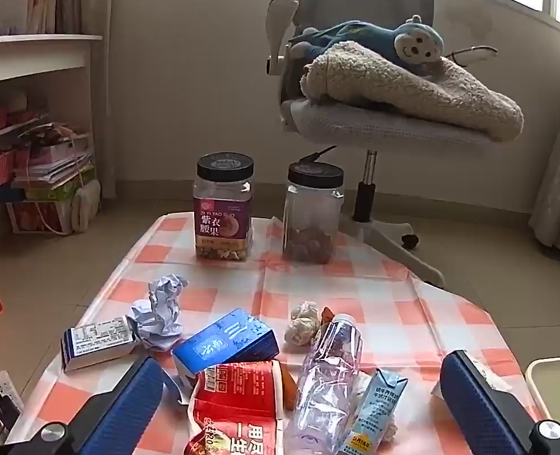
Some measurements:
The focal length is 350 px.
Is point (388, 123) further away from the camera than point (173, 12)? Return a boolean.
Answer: False
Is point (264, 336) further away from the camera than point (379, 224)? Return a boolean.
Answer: False
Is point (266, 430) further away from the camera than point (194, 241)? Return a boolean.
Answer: False
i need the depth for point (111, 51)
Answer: 121.8 centimetres
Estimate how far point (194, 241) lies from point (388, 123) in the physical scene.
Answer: 43.3 centimetres
